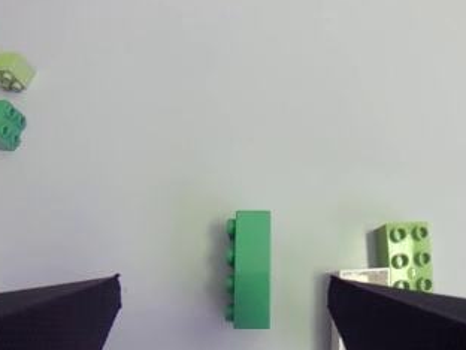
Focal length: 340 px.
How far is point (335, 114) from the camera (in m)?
0.229
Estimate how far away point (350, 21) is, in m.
0.254
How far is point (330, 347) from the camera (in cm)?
18.7
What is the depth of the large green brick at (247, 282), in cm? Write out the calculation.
Physical size: about 6.1 cm
Edges: (247, 328), (249, 211)
Size in the image = sqrt((249 - 247)^2 + (328 - 211)^2) = 117 px
Depth = focal length * physical size / size in the image = 340 * 6.1 / 117 = 17.7 cm
